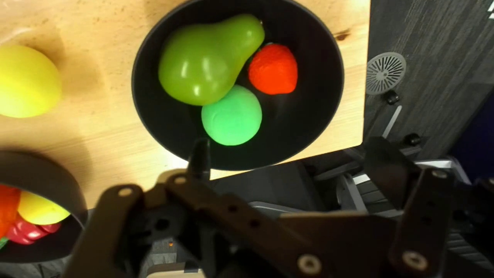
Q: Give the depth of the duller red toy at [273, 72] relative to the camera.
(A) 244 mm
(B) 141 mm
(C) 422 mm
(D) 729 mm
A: A
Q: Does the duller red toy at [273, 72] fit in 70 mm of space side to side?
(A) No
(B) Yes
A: B
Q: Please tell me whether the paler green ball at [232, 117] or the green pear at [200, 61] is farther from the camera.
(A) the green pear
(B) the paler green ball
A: B
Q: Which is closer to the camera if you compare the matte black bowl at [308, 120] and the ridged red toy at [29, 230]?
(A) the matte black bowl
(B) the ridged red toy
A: A
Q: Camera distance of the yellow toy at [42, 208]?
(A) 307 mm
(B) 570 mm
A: A
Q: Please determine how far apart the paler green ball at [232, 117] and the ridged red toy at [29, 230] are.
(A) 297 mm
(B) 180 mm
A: A
